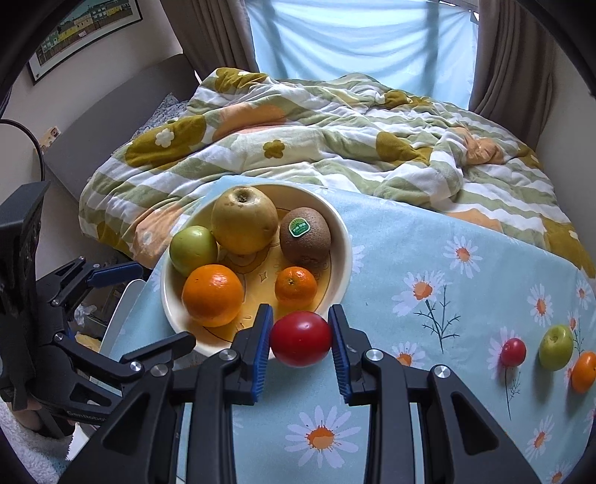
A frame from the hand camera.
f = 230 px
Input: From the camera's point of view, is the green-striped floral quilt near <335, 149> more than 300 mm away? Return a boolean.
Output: true
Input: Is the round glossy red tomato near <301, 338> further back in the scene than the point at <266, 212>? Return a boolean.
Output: false
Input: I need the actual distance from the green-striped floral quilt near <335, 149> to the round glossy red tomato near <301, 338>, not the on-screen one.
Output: 620 mm
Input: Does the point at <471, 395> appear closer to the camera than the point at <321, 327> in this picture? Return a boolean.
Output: true
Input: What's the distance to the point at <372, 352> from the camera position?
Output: 74 mm
